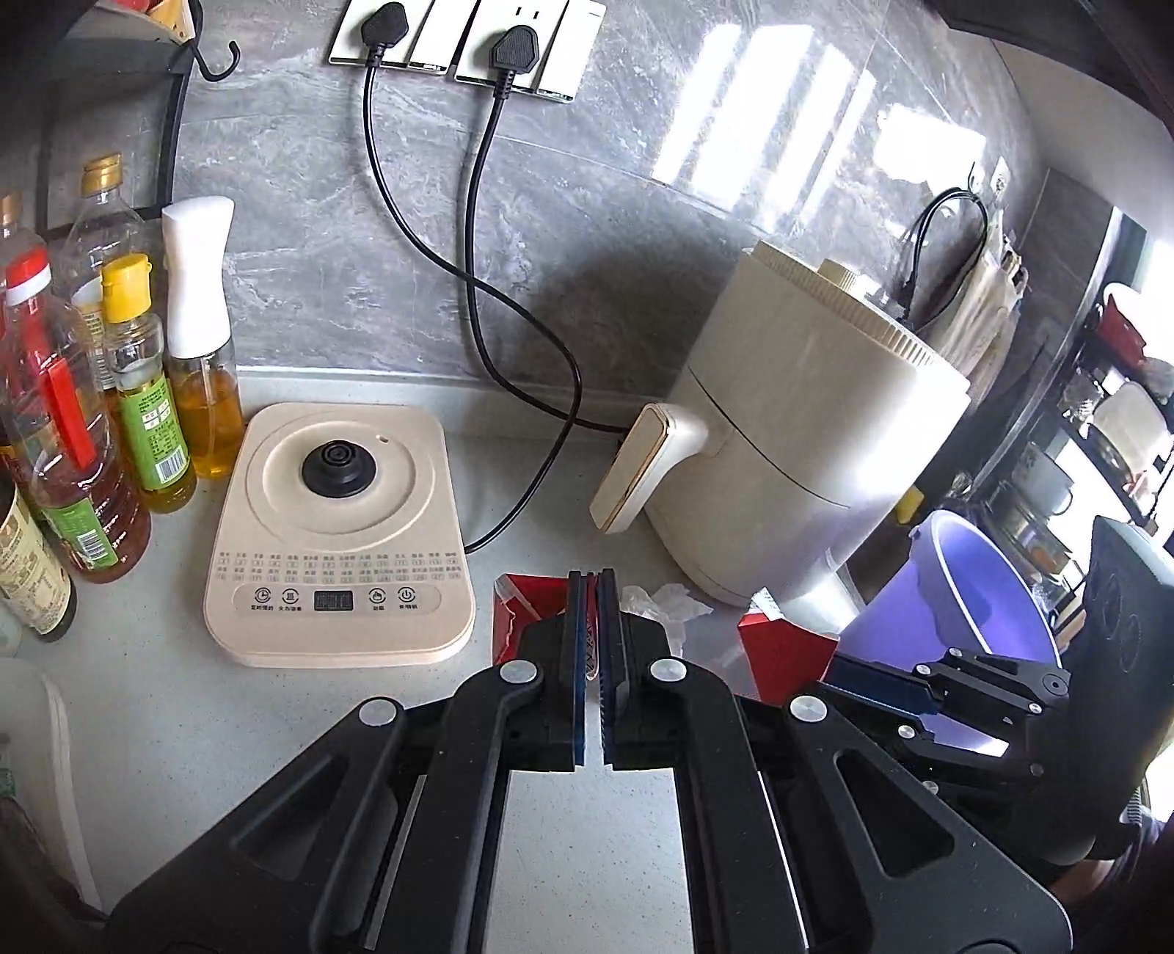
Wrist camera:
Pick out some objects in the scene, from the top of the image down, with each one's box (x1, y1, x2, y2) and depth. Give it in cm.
1. white air fryer: [591, 242, 969, 606]; 26.1 cm
2. clear plastic container: [167, 339, 245, 479]; 23.3 cm
3. beige electric kettle base: [204, 404, 475, 668]; 22.3 cm

